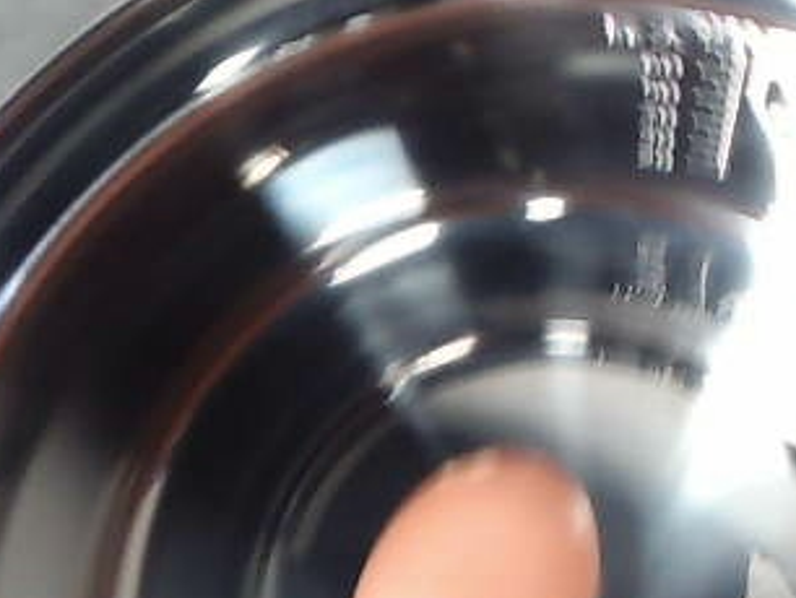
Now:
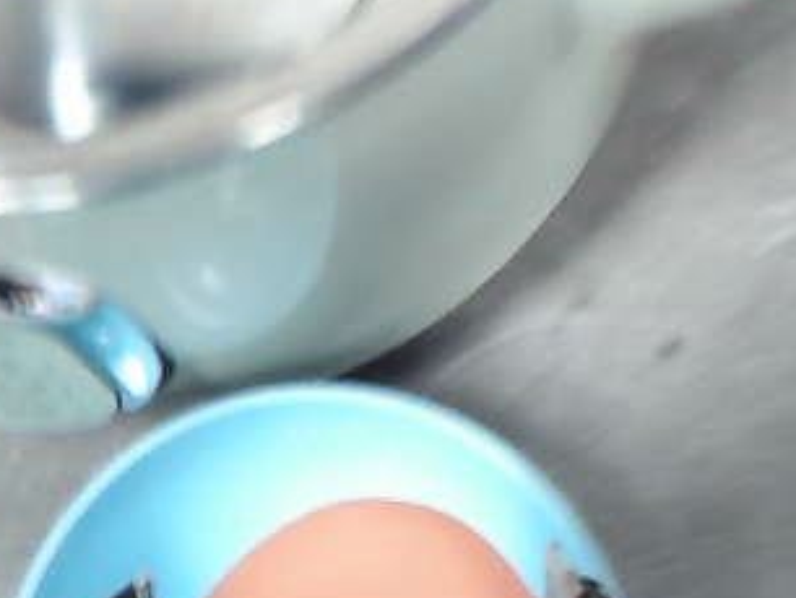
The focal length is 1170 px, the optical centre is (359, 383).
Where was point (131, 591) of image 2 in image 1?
on the gripper
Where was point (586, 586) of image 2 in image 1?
on the gripper
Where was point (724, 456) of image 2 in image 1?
out of view
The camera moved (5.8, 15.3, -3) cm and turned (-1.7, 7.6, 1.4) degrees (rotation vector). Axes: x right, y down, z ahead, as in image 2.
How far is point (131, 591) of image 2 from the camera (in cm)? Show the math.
In image 1: it moves with the camera, so can't triangulate
Depth: about 12.6 cm
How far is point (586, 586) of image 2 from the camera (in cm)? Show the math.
In image 1: it moves with the camera, so can't triangulate
Depth: about 13.0 cm
